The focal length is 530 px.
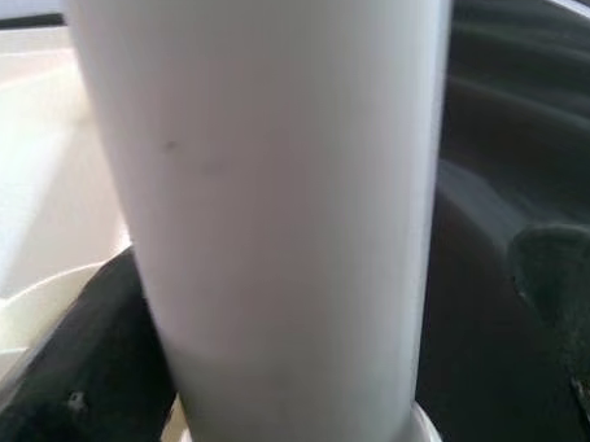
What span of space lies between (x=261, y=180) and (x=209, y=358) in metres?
0.025

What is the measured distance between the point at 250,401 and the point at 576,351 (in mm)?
45

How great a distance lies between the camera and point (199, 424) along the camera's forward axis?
7.5 cm

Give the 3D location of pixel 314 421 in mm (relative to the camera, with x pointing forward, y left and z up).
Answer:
(67, -2, -25)

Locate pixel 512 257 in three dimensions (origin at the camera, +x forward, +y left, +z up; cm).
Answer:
(9.3, -3.9, -0.7)

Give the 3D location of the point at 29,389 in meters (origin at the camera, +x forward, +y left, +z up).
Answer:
(0.061, 0.029, -0.019)

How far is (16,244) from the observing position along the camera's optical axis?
25.0cm

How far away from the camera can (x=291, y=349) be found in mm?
61

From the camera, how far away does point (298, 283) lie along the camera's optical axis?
0.058 m

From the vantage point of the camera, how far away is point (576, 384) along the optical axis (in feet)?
0.240

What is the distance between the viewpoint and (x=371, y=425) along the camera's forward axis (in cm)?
7.1

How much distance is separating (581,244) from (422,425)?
0.127 feet

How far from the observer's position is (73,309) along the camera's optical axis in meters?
0.070

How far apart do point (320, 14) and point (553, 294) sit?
5.9cm

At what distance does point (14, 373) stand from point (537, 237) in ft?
0.261

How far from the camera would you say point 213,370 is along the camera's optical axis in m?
0.066

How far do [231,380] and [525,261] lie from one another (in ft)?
0.177

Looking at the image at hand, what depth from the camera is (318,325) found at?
6.0cm
